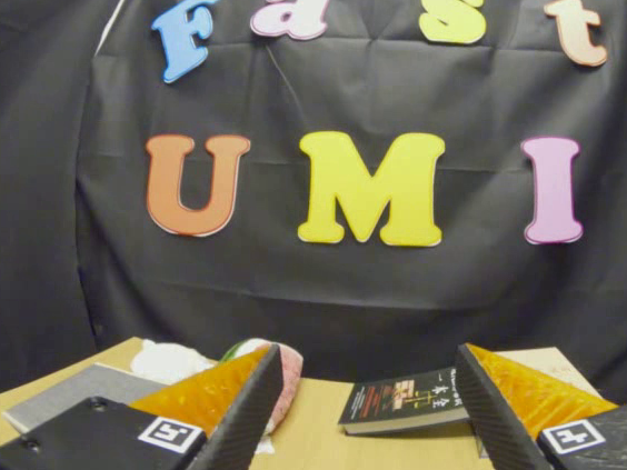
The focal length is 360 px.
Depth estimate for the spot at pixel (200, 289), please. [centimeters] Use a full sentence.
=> Along the camera's viewing axis, the spot at pixel (200, 289) is 96.8 centimeters out.
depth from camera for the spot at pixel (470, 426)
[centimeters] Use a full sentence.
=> The z-distance from the camera to the spot at pixel (470, 426) is 54.6 centimeters.
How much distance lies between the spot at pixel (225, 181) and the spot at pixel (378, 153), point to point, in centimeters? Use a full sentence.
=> Taking depth into account, the spot at pixel (225, 181) and the spot at pixel (378, 153) are 41.9 centimeters apart.
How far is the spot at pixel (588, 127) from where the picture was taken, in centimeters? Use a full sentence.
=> From where the picture was taken, the spot at pixel (588, 127) is about 68.1 centimeters away.
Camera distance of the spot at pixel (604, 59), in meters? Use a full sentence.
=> The camera sees the spot at pixel (604, 59) at a depth of 0.643 meters.
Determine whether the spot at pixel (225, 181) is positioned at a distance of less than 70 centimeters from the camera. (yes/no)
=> No
